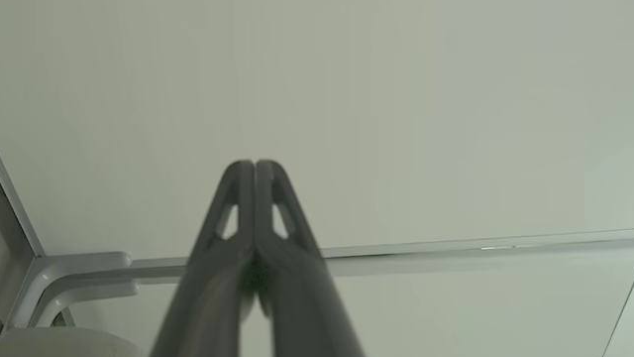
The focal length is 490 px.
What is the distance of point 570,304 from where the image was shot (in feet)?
3.507

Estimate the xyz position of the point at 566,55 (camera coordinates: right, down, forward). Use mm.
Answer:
(365, -183, 735)

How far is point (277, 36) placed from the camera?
2.219 ft

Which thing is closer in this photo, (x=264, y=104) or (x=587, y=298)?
(x=264, y=104)

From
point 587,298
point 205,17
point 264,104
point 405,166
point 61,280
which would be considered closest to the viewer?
point 205,17

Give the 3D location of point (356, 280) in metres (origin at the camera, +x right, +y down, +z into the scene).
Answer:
(0.076, 0.200, 0.992)

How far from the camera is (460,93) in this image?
76.1 centimetres

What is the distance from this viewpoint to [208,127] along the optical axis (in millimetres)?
757

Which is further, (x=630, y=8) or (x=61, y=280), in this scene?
(x=61, y=280)

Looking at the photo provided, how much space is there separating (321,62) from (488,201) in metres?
0.411

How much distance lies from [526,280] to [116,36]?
883 millimetres

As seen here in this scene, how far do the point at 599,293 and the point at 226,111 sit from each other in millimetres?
844

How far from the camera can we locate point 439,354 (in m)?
1.147

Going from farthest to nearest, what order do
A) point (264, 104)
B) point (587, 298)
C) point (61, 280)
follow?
point (587, 298)
point (61, 280)
point (264, 104)

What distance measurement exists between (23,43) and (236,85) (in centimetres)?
31.3

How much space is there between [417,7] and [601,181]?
19.03 inches

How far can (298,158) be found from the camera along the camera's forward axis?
802mm

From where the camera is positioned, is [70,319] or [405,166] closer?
[405,166]

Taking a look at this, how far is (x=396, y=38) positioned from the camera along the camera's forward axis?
696mm

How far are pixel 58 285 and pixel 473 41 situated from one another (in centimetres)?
88.2

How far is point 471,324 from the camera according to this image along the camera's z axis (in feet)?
3.576

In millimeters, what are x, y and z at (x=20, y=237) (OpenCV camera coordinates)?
(-604, 122, 940)

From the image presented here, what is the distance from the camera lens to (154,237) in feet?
2.924
